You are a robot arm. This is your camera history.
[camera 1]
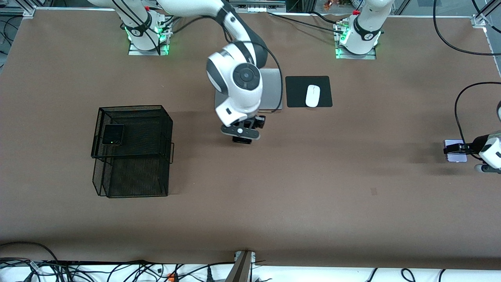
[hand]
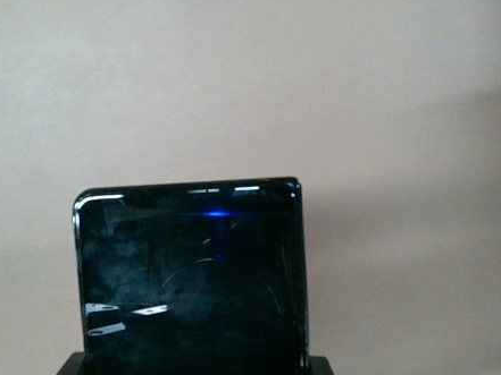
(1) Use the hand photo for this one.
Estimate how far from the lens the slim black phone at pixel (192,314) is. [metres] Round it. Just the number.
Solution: 0.14
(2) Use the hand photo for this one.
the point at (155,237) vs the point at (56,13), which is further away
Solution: point at (56,13)
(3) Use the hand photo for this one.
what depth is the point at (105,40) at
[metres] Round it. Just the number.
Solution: 0.29
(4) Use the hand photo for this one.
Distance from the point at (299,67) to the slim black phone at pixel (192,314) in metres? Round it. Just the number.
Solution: 0.21
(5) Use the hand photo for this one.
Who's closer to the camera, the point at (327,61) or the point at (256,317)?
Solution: point at (256,317)
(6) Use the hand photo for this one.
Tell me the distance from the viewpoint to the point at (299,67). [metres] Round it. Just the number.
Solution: 0.31
